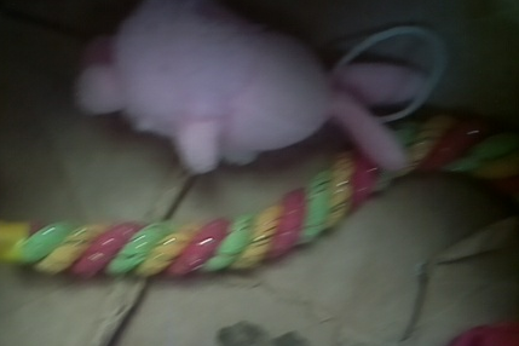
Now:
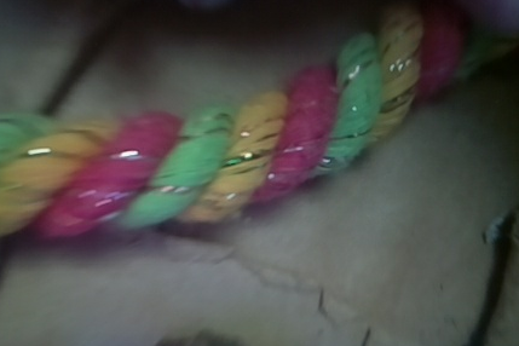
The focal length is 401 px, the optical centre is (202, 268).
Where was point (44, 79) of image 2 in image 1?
[167, 199]
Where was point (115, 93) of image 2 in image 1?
[200, 204]
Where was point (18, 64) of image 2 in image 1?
[154, 192]
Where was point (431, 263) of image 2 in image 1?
[376, 288]
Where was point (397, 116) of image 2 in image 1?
[340, 213]
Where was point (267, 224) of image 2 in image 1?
[279, 267]
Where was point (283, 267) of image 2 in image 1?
[288, 290]
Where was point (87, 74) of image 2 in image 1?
[187, 195]
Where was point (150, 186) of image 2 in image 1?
[217, 253]
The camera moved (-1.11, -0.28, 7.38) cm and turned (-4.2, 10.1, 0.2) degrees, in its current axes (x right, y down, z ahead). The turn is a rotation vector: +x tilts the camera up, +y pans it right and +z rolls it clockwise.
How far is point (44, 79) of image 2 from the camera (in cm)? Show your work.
In image 1: (167, 199)
Lens distortion: too large to triangulate
Depth by eye ~ 6.9 cm
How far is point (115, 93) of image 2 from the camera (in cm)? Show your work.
In image 1: (200, 204)
Lens distortion: small
Corrected for the turn = (200, 204) rotated by (4.2, -10.1, -0.2) degrees = (128, 172)
Disparity in y = 172 - 93 = 79 px
Pixels from centre = 172 - 268 = -96 px
Depth = (focal length * move down - pixels from centre * move ahead) / disparity = (401 * (-0.28) - (-96) * 7.38) / 79 = (-112.28 - (-708.48)) / 79 = 596.2 / 79 = 7.5 cm
